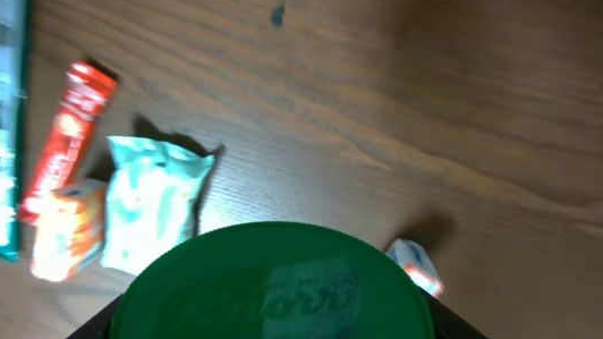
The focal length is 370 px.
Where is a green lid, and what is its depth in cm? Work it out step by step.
Location: (273, 310)
Endpoints: (118, 308), (426, 308)
Span in pixels = 426 - 118 = 308 px
True span ≈ 6.5 cm
Depth = focal length · true span / span in pixels = 370 · 6.5 / 308 = 7.8 cm
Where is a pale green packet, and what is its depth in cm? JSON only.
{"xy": [160, 174], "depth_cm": 28.3}
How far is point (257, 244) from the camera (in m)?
0.089
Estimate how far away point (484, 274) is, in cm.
29.0
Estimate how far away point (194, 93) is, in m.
0.284
